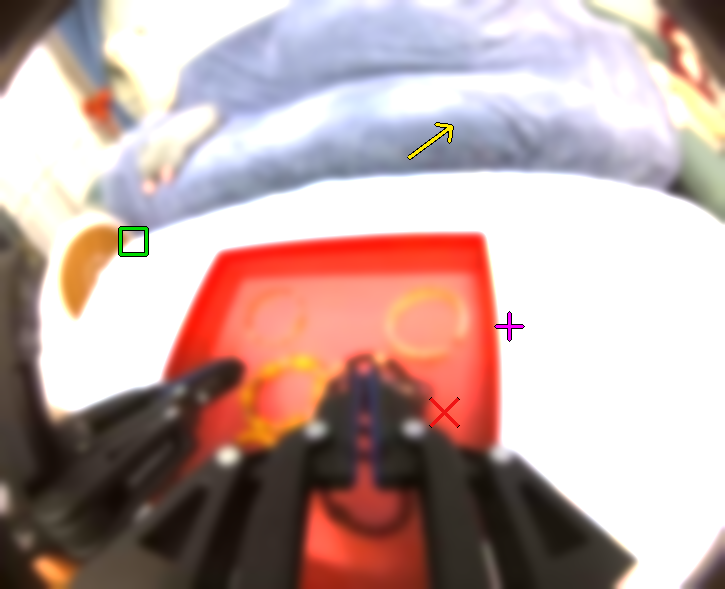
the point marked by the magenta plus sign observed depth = 18.7 centimetres
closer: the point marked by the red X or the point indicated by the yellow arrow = the point marked by the red X
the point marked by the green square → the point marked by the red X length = 136.8 centimetres
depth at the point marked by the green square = 92.0 centimetres
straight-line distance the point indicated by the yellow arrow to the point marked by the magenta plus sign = 60.5 centimetres
